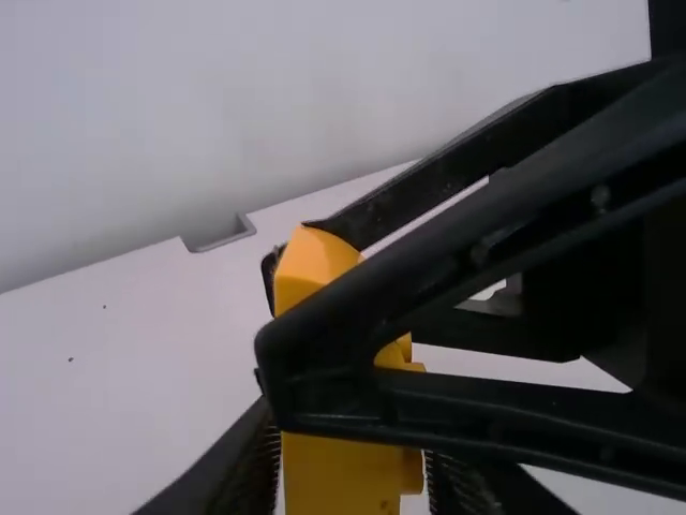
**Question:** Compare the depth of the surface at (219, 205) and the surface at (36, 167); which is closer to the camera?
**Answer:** the surface at (36, 167)

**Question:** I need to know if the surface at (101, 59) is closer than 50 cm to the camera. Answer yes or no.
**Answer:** yes

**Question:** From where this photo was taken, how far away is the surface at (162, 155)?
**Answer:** approx. 35.9 cm

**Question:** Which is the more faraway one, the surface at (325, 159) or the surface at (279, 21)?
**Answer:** the surface at (325, 159)

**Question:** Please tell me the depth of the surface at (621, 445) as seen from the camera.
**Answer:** approx. 5.7 cm

